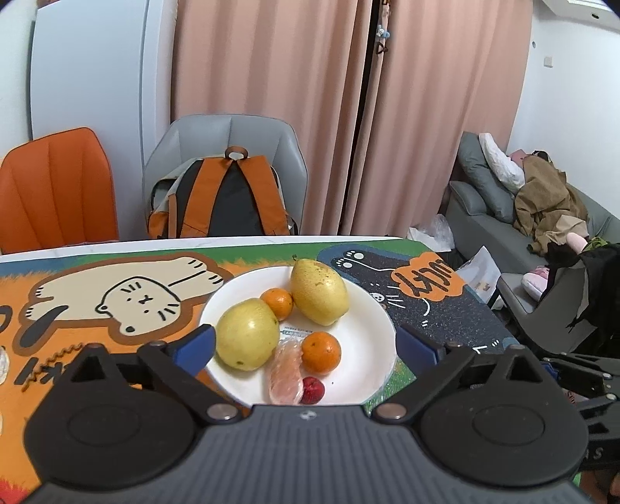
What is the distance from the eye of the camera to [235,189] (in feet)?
2.285

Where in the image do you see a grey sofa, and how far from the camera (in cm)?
[481, 194], 175.2 cm

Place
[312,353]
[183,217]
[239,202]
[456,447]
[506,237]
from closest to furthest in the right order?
[456,447], [312,353], [183,217], [239,202], [506,237]

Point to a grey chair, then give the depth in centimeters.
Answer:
(232, 135), 78.2 centimeters

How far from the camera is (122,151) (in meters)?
0.812

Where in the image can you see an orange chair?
(57, 186)

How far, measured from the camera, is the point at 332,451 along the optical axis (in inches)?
1.87

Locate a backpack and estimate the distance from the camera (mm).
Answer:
(224, 202), 677 mm

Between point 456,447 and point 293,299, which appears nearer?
point 456,447

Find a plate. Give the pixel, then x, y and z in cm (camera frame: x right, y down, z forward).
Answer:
(371, 329), at (7.3, 8.0, 31.3)

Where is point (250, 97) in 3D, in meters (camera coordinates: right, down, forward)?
(-0.281, -0.803, 1.267)

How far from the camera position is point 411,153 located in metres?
1.652

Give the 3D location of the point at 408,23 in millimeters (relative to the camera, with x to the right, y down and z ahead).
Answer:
(569, -1314, 1139)

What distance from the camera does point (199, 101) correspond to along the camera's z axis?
47.07 inches

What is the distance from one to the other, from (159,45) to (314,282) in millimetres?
993

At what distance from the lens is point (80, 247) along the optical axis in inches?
15.87

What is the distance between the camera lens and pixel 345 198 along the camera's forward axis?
68.40 inches

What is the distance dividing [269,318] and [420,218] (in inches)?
78.00

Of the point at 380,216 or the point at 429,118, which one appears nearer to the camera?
the point at 429,118

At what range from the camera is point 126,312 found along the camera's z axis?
312mm

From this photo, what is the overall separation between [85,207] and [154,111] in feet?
1.304

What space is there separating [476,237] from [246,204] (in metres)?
1.597
